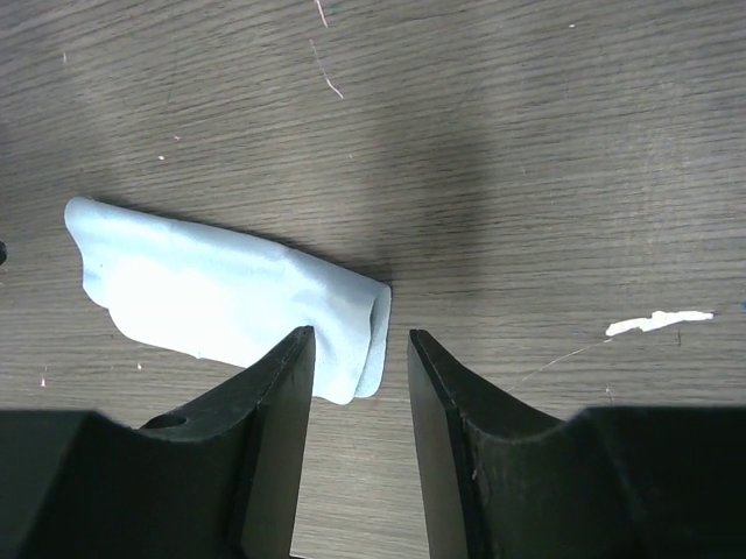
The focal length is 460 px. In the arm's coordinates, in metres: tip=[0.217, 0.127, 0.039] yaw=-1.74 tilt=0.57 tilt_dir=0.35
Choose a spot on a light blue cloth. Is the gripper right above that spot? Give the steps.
Light blue cloth: pixel (203, 291)
Going straight down, the gripper lands at: (381, 307)
Gap right in the picture ~ -0.081 m
Gap up in the picture ~ -0.004 m
Picture right, in the arm's axes = (cos(yaw), sin(yaw)) = (cos(-1.74), sin(-1.74)) = (-0.168, -0.986)
Picture up, in the arm's axes = (-sin(yaw), cos(yaw)) = (0.986, -0.168)
Move = gap right * picture right + gap up * picture up = -0.081 * (-0.168, -0.986) + (-0.004) * (0.986, -0.168) = (0.010, 0.081) m
New position = tip + move = (0.217, 0.127) + (0.010, 0.081) = (0.227, 0.208) m
Length of the move = sqrt(0.010**2 + 0.081**2) = 0.082 m
Lined up (within 0.02 m)? 0.082 >= 0.02, so no
